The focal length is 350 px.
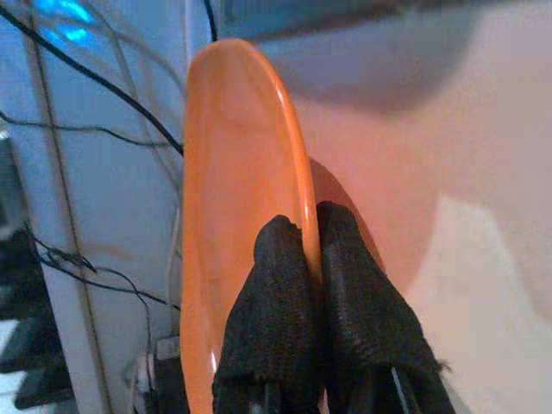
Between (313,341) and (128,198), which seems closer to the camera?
(313,341)

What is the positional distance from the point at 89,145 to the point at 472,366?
17.42 inches

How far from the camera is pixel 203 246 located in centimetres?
25.5

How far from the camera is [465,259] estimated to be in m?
0.104

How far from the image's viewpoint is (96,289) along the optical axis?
1.656ft

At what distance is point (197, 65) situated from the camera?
170 millimetres

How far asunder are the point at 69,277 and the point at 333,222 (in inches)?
19.51

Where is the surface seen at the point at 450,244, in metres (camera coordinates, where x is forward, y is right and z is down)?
(0.108, 0.053, 0.012)

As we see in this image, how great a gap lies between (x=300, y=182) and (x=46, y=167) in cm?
43.1

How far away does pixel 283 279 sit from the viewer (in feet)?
0.226

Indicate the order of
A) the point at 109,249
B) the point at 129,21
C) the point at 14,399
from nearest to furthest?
1. the point at 129,21
2. the point at 109,249
3. the point at 14,399

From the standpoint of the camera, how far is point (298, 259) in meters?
0.075

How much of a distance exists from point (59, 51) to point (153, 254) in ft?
0.914

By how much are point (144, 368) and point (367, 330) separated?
1.806 ft

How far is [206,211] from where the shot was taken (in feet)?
0.805

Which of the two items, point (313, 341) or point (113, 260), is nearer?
point (313, 341)

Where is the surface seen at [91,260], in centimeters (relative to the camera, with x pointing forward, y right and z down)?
(48.5, -26.1, 7.5)

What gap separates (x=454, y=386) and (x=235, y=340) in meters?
0.088

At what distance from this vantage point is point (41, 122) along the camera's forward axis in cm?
38.9

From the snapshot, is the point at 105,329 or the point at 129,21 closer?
the point at 129,21

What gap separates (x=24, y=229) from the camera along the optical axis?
0.423 meters

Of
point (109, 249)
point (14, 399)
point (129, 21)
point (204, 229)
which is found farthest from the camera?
point (14, 399)

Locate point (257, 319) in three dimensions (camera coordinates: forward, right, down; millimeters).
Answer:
(63, -4, 20)
